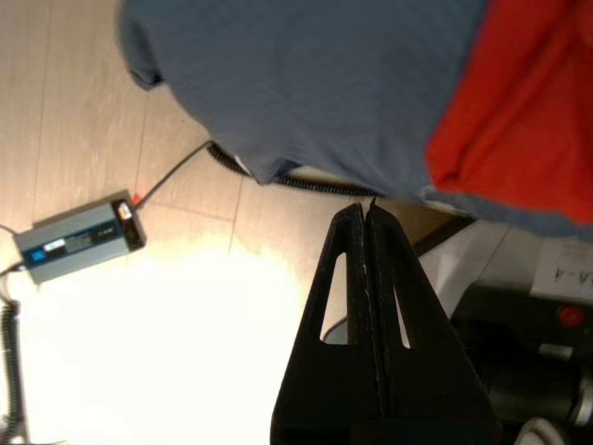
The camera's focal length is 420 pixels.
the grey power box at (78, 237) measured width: 114 millimeters
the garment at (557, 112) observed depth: 171 millimeters
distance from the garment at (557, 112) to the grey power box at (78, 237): 838 millimeters
